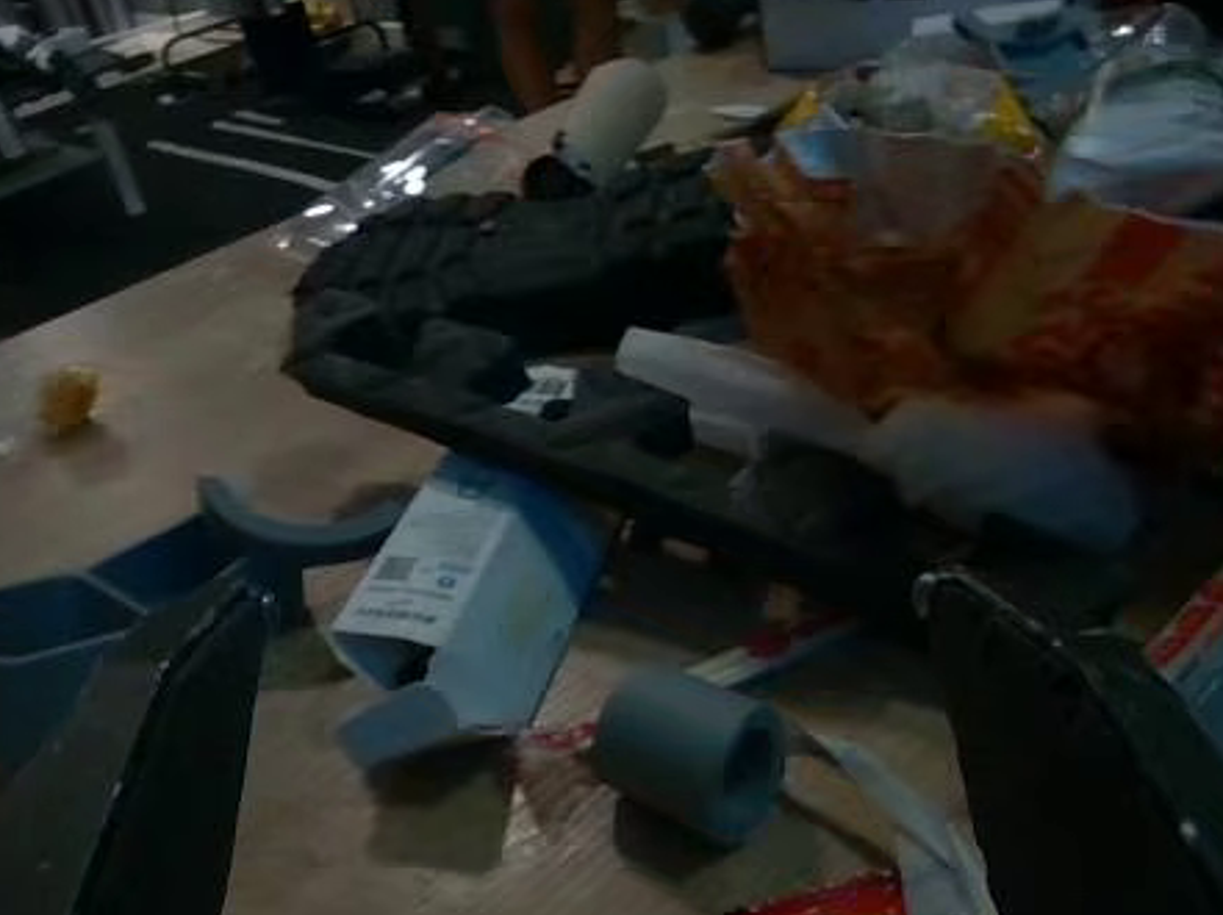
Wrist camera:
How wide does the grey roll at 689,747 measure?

4 cm

